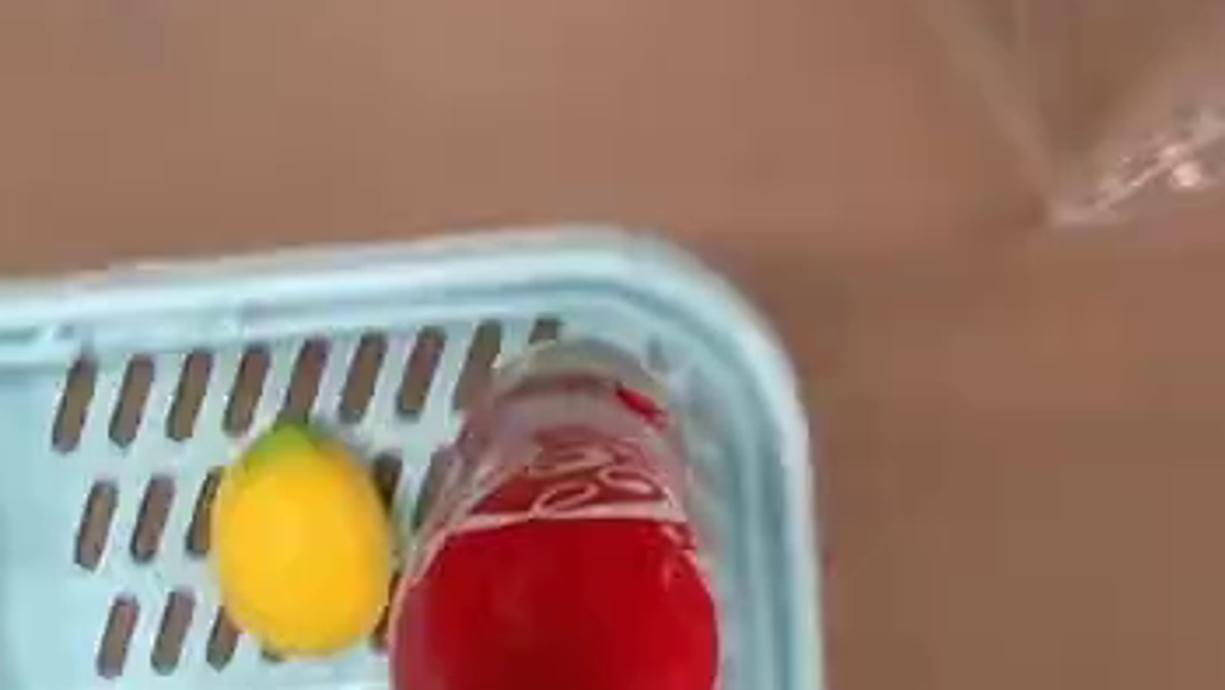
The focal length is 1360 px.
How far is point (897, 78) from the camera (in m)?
0.495
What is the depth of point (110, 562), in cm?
52.5
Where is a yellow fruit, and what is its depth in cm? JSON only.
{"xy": [299, 527], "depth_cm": 46.9}
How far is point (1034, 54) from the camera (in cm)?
49.4
